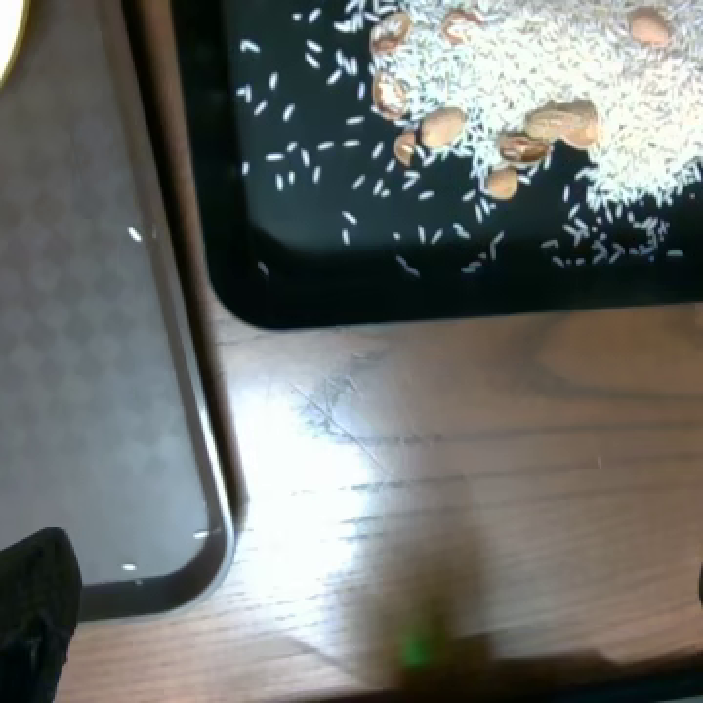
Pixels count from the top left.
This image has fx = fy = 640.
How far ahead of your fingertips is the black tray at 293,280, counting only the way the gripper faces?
18.9cm
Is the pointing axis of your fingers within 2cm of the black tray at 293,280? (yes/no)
No
